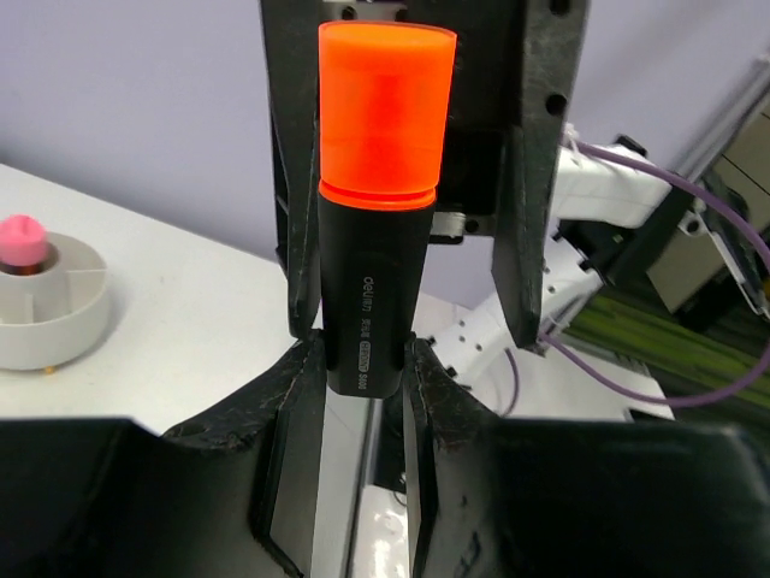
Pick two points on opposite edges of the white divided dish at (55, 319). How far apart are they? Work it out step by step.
Actual size ~ 15.0 cm
Edges: (55, 233), (55, 366)
Apparent size = 366 - 233 = 133 px
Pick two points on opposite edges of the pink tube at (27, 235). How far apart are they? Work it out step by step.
Actual size ~ 5.9 cm
Edges: (27, 214), (27, 273)
Apparent size = 273 - 214 = 59 px
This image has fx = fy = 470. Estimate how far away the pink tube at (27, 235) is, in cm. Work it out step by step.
Depth = focal length * actual size / apparent size = 470 * 5.9 / 59 = 47.0 cm
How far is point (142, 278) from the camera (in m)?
0.67
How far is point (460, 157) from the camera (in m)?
0.18
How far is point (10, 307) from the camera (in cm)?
48.0
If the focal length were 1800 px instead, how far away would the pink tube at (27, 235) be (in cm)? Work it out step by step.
Depth = focal length * actual size / apparent size = 1800 * 5.9 / 59 = 180.0 cm
